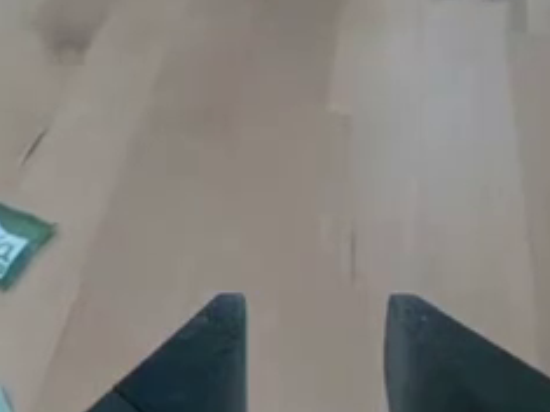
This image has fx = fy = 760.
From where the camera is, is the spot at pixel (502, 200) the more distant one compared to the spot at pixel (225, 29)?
no

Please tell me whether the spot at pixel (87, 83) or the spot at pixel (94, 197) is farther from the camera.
the spot at pixel (87, 83)

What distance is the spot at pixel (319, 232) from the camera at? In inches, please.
13.4 inches

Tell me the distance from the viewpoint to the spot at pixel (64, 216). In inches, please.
13.9 inches

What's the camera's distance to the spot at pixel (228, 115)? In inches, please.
15.7 inches

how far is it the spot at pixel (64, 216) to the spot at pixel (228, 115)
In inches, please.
4.0 inches

